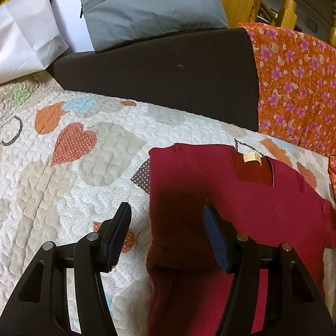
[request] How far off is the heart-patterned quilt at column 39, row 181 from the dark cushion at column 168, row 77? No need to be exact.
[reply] Around 14 inches.
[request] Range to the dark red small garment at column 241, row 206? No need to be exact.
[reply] Close to 9 inches.
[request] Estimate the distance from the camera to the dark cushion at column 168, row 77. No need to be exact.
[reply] I'd estimate 13 inches.
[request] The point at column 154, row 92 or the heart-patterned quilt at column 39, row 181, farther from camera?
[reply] The point at column 154, row 92 sits farther back.
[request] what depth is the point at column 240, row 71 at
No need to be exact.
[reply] Estimated at 12 inches.
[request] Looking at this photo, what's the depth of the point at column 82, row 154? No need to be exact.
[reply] Somewhere near 9 inches.
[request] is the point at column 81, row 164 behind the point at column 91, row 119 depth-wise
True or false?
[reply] false
